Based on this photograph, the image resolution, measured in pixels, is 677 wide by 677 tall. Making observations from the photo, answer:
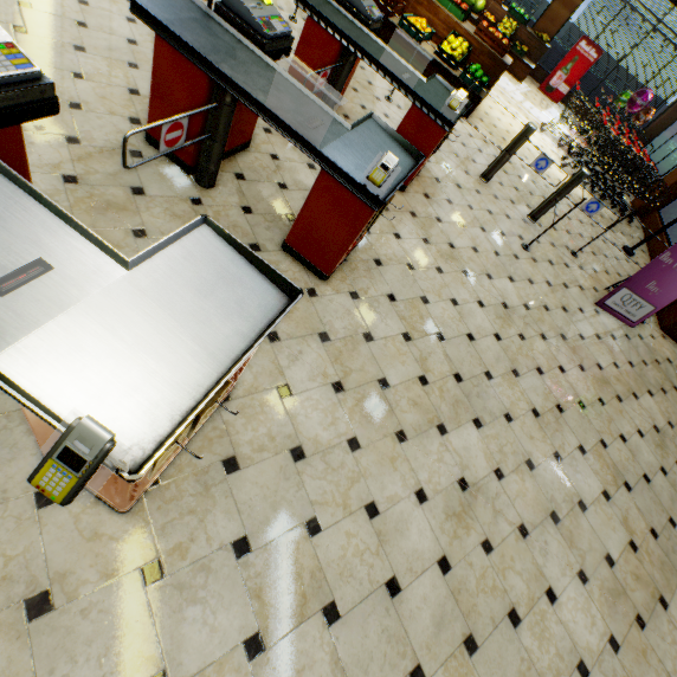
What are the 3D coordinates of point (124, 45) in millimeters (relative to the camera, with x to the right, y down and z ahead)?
(-2189, -3001, 3793)

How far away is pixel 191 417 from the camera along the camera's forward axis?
4.36ft

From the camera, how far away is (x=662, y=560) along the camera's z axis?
366 centimetres

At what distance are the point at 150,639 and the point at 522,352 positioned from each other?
162 inches

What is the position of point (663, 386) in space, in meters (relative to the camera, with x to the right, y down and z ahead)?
(4.70, 0.69, 5.57)

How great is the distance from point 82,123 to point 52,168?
24.3 inches

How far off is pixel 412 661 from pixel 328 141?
338cm

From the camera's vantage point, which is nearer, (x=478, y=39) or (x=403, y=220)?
(x=403, y=220)

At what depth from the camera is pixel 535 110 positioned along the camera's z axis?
1091cm

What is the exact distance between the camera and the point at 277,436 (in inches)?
98.5

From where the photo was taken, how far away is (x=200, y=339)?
1557 mm

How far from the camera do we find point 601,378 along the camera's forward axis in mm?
4869

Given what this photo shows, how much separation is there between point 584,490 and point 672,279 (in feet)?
12.6

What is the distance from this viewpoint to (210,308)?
164 cm

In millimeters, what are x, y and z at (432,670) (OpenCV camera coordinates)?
(544, 1925, 2241)

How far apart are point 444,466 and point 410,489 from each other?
408mm

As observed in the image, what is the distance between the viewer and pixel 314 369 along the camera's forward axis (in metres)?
2.90

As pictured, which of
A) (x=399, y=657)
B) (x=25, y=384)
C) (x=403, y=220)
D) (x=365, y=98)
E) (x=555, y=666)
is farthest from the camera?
(x=365, y=98)

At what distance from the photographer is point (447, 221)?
508 cm

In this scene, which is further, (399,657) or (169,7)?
(169,7)

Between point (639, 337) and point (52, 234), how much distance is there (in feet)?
24.6

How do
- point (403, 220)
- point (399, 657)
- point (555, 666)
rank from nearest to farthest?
point (399, 657) < point (555, 666) < point (403, 220)

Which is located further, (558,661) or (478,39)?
(478,39)
